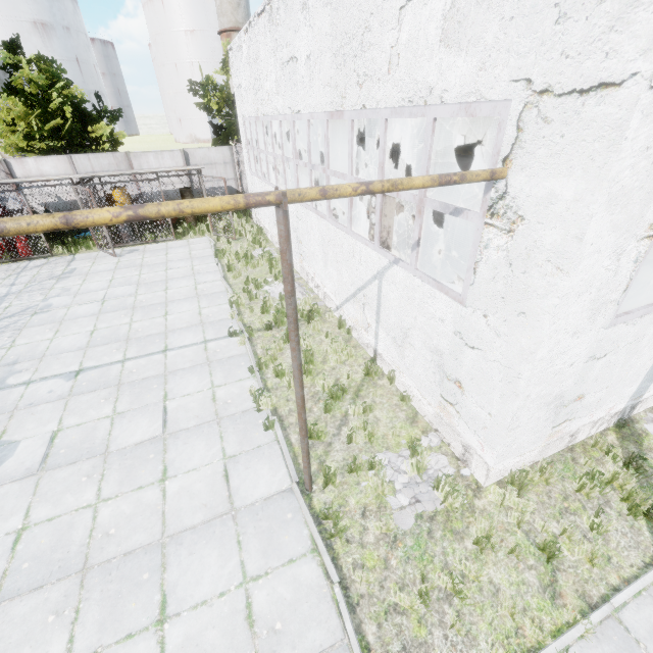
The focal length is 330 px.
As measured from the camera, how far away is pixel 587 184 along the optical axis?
2.96 m

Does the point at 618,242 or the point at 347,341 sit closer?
the point at 618,242

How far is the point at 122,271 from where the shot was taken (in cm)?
1334

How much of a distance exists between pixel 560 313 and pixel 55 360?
10.7 metres

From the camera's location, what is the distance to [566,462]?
5598 mm

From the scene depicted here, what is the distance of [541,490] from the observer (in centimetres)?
520

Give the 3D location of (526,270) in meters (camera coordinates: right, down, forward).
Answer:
(2.27, -0.63, 3.70)

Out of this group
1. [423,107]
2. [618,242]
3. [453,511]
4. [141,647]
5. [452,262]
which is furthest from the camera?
[452,262]

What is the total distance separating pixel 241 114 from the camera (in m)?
16.0

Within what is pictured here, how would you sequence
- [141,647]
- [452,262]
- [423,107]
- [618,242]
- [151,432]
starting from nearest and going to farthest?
[618,242]
[141,647]
[423,107]
[151,432]
[452,262]

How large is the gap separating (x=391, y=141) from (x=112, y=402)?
26.6 feet

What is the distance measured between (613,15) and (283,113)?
948cm

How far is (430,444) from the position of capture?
5.96 meters

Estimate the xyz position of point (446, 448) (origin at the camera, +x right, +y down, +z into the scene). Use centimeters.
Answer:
(217, 220, 590)

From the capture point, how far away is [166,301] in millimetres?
11031

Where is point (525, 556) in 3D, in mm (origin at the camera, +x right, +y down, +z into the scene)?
(2709, 3124, 4434)

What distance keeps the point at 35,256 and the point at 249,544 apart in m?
17.0

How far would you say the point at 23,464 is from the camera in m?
5.80

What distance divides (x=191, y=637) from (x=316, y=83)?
33.1ft

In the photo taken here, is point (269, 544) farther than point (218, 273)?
No

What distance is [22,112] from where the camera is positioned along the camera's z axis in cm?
1741

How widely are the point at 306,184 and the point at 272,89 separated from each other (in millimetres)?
9136

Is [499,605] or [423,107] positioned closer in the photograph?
[499,605]
